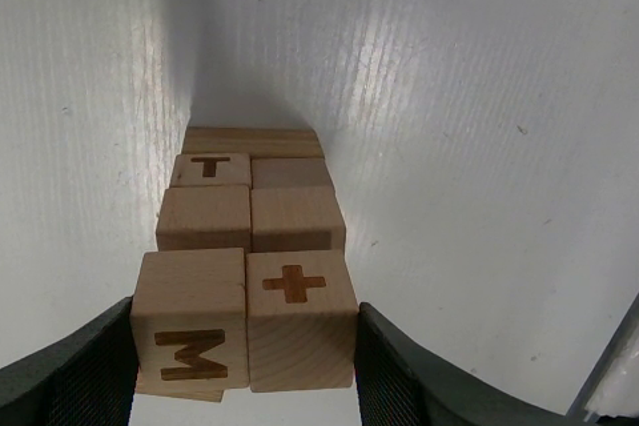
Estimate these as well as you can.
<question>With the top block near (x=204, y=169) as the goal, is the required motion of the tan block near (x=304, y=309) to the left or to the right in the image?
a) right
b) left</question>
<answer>b</answer>
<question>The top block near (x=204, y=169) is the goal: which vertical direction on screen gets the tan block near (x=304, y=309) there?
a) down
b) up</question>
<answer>b</answer>
